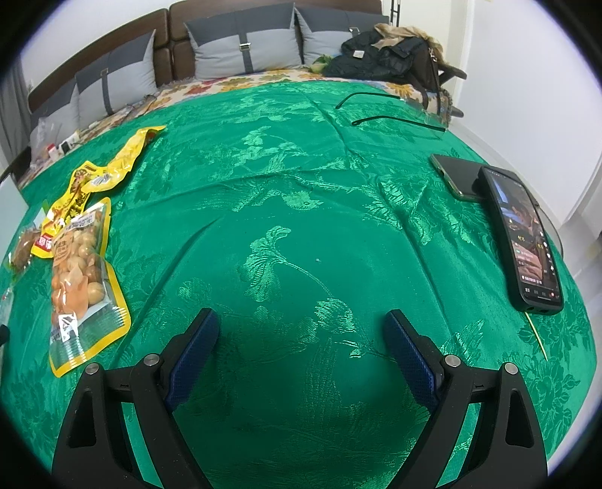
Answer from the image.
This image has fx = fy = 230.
farther from lens, the point at column 303, row 442 or the point at column 176, row 169:
point at column 176, row 169
Euclidean distance the point at column 303, row 442 to the point at column 345, row 393 (centimetres):
3.2
viewer distance to the point at column 236, row 334 (centimetres):
11.2
distance camera to the point at column 110, row 263 (centimetres):
13.9
